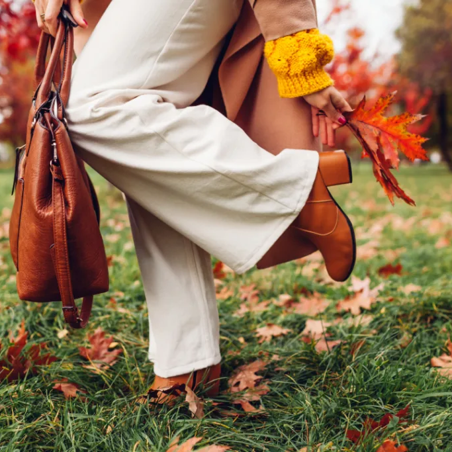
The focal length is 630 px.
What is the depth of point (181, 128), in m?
1.131
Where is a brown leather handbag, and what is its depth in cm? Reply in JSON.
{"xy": [55, 198], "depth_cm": 107.6}
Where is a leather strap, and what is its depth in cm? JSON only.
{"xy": [63, 255], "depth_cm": 107.3}
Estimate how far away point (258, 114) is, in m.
1.317
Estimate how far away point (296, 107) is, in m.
1.266
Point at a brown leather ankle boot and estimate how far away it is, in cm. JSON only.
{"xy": [330, 217], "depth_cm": 117.4}
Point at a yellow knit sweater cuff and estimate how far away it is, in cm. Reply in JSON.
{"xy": [300, 62], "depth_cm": 117.6}
